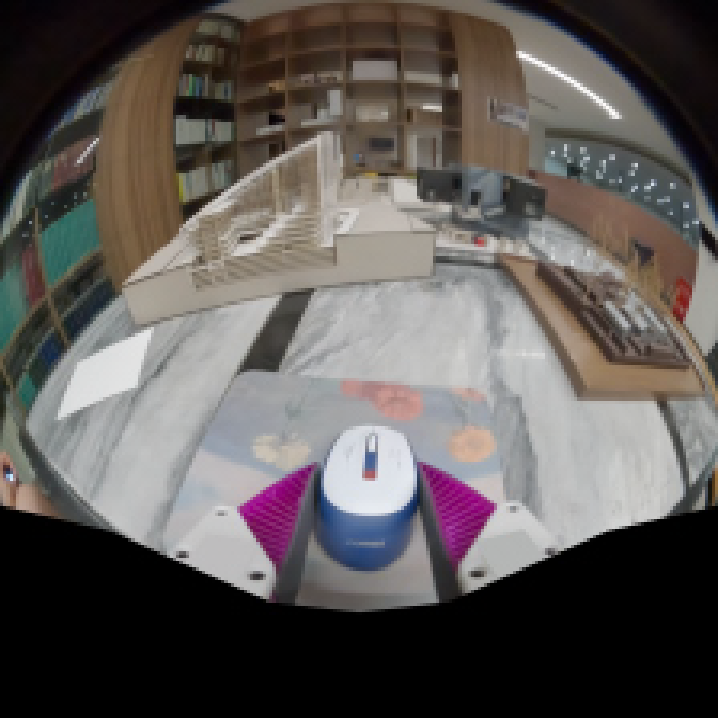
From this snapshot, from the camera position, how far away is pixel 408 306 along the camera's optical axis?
0.395 meters

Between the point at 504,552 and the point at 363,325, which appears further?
the point at 363,325

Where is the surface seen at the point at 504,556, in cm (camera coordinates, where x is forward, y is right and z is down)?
(6.2, 4.6, 6.3)

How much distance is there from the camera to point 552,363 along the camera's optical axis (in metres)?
0.294

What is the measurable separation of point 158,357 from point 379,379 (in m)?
0.306

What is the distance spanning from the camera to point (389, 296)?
417mm

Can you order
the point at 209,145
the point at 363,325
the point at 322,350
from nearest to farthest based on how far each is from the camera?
the point at 322,350 < the point at 363,325 < the point at 209,145

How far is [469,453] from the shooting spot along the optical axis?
0.212m

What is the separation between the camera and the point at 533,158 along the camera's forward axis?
4.289m

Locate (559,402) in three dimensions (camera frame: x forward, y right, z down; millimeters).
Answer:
(247, 219, 48)

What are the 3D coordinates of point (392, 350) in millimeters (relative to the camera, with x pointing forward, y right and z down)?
(319, 38, -8)

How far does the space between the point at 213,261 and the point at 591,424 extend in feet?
1.786

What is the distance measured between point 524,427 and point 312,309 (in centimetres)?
31.0

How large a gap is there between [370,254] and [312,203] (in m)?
0.123

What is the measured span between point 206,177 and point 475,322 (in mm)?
2562

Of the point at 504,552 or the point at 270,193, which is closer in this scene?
the point at 504,552

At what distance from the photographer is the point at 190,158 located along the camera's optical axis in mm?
1764

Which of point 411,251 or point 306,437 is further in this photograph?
point 411,251

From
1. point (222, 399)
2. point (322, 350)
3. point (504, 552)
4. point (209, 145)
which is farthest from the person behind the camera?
point (209, 145)

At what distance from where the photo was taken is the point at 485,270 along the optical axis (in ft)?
1.668

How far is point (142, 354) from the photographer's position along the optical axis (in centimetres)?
32.7

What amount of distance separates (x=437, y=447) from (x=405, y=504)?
0.099 m

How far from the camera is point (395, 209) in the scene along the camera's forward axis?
551 mm
